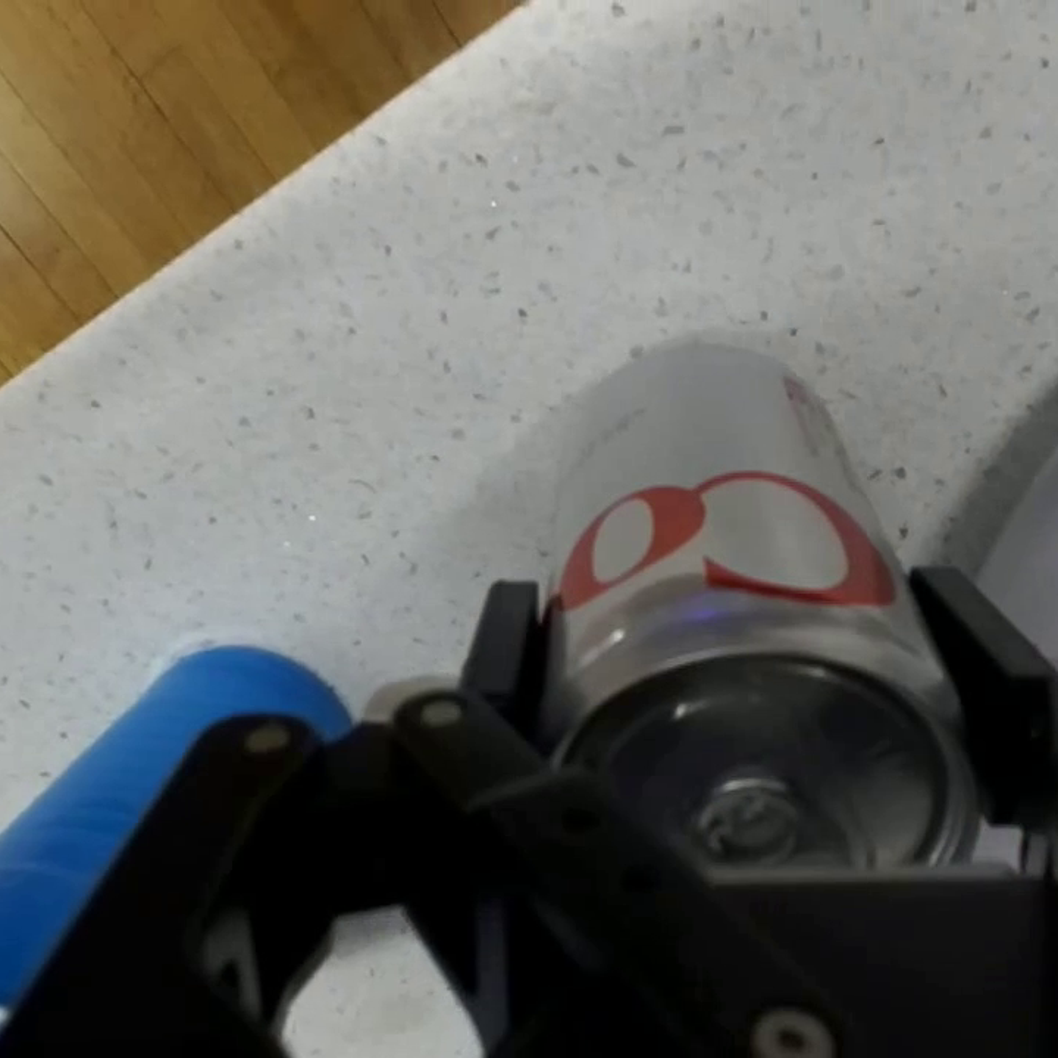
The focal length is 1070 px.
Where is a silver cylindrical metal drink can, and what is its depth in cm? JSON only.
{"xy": [753, 700], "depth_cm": 13.1}
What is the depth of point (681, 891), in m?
0.08
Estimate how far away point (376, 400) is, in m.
0.24
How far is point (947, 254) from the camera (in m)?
0.21
